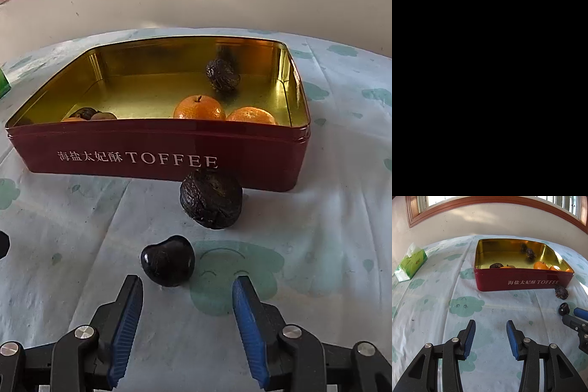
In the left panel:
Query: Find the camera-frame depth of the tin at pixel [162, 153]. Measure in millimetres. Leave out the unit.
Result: 162
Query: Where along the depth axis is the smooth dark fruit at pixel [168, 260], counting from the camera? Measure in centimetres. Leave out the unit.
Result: 12.6
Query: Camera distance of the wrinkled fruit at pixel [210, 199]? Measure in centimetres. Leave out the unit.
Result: 13.5
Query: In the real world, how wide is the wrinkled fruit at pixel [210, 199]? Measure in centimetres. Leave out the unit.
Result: 3.5
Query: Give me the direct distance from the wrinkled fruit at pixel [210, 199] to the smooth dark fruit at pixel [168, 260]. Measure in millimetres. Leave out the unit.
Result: 38
